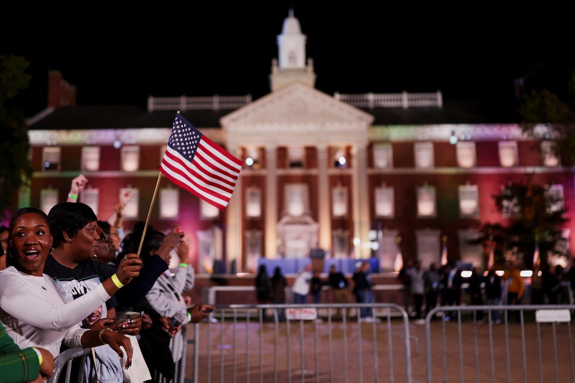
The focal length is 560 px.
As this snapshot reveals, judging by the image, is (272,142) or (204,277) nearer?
(204,277)

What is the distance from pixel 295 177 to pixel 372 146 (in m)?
5.54

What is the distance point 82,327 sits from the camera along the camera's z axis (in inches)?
152

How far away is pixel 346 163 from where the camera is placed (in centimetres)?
3734

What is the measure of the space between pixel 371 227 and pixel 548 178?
1215 centimetres

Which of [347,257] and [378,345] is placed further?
[347,257]

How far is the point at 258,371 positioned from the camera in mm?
8742

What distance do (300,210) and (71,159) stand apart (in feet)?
52.3

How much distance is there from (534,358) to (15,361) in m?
9.28

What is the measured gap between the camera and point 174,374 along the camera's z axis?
517cm

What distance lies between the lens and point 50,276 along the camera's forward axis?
3709 millimetres

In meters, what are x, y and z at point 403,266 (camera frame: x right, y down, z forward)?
(4.02, 2.62, 19.44)

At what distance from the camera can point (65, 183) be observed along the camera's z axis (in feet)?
123

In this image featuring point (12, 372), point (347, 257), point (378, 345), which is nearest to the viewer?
point (12, 372)

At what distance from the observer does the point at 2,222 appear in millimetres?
32062

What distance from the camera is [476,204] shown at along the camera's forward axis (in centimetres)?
3662

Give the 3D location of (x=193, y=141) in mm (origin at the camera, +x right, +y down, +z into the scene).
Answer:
(-913, -484, 5422)

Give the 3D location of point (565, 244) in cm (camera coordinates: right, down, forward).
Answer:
(1746, 330, 3506)

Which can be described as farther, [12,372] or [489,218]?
[489,218]

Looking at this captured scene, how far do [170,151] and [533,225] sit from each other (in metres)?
28.6

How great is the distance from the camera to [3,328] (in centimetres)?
268

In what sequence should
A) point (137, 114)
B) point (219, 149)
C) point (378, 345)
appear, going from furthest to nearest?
point (137, 114) > point (378, 345) > point (219, 149)

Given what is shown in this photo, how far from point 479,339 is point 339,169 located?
25276mm
